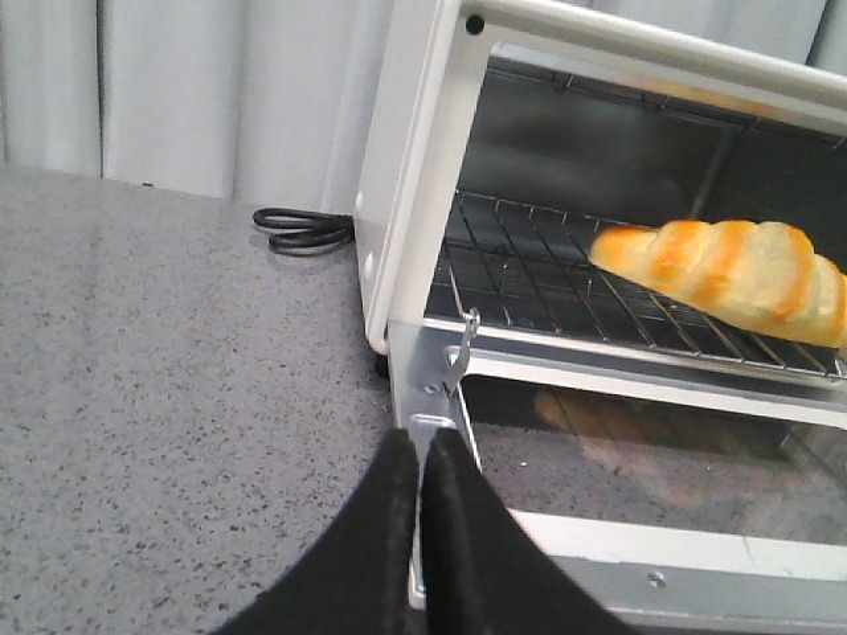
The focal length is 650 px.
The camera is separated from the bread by 32.5 cm.
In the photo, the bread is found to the right of the gripper.
